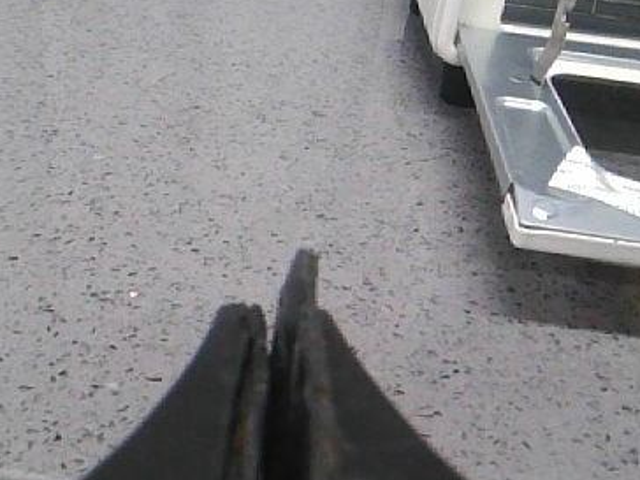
<question>Which is nearer to the camera, would you say: the spot at pixel (55, 157) or the spot at pixel (320, 111)?</question>
<answer>the spot at pixel (55, 157)</answer>
<question>Depth ordering question: the spot at pixel (296, 76) in front of the spot at pixel (544, 450) relative to the camera?</question>
<answer>no</answer>
<question>Where along the depth axis is the spot at pixel (523, 227), counting from the camera?</question>
<answer>9.4 in</answer>
<question>So how far away from us is the spot at pixel (39, 58) in this picture?</question>
<answer>15.3 in</answer>
